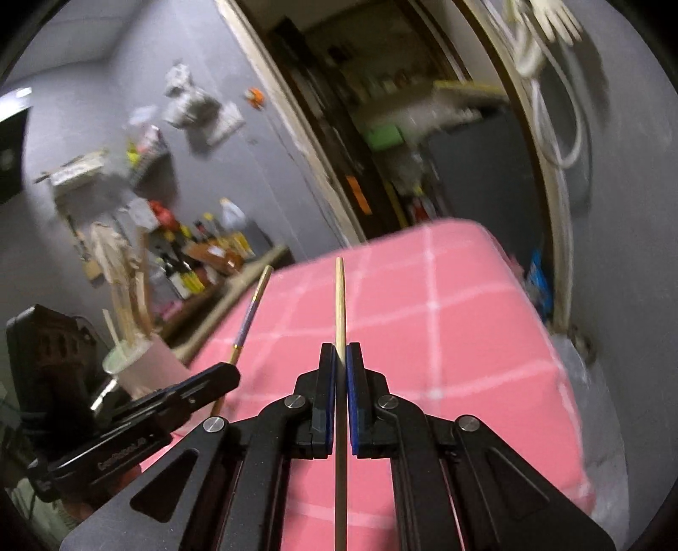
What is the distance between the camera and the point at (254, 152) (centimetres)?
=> It's 76.0 centimetres away.
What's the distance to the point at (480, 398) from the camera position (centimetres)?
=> Its depth is about 15.3 centimetres.
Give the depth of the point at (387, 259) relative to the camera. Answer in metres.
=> Its depth is about 0.387 metres.
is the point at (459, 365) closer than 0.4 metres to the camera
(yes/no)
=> yes
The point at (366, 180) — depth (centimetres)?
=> 141.5 centimetres from the camera.
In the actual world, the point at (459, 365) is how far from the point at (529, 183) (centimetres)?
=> 112.4 centimetres
